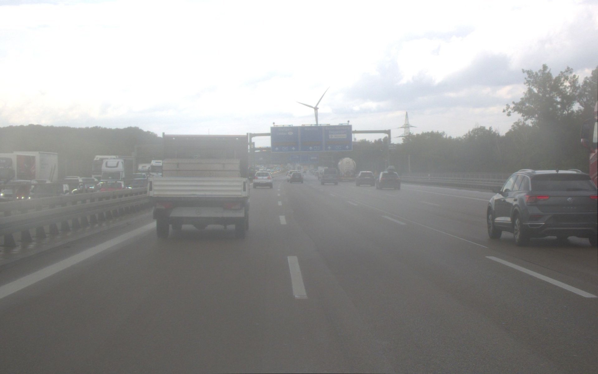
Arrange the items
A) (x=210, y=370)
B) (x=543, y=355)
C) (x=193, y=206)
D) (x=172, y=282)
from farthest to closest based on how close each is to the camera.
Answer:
(x=193, y=206)
(x=172, y=282)
(x=543, y=355)
(x=210, y=370)

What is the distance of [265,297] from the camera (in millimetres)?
12539

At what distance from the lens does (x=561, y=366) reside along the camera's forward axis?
8252 mm

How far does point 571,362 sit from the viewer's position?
332 inches

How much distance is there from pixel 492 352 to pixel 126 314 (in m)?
4.06

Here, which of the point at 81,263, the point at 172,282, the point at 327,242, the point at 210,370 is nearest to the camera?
the point at 210,370

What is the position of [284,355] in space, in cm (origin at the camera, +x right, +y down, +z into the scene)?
(-10, 138, 861)

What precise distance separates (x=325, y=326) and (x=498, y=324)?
1.74 metres

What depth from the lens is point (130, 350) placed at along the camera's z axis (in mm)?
8848

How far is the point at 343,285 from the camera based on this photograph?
1368 centimetres

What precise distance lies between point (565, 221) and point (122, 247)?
8314 mm

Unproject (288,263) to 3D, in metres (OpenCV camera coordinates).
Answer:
(-0.14, 1.27, 17.03)

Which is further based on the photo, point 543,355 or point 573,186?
point 573,186

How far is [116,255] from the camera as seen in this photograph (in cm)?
1837

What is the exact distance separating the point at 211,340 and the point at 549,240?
1157 centimetres

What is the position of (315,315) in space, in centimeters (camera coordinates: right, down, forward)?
(19, 134, 1091)

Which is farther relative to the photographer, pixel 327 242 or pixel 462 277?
pixel 327 242

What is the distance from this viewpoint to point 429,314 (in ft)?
36.6

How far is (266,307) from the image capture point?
11.8 metres

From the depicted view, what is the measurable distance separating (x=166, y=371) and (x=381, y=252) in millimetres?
11313

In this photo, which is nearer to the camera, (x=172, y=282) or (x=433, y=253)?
(x=172, y=282)

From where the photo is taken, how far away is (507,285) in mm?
14012

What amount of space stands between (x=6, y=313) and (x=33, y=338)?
173 cm
